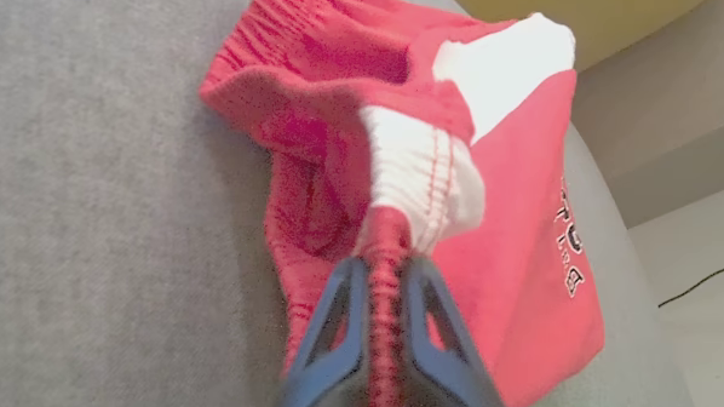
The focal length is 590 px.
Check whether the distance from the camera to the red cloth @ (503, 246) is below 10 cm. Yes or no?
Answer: no
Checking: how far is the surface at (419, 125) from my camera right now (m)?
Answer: I'd estimate 0.110 m.
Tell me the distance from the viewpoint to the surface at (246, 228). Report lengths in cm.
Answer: The camera is 17.7 cm from the surface at (246, 228).
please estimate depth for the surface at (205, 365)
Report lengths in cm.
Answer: Close to 14.9 cm.
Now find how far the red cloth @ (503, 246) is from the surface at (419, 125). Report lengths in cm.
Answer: 5.9 cm
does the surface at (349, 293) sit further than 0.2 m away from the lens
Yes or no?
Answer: no
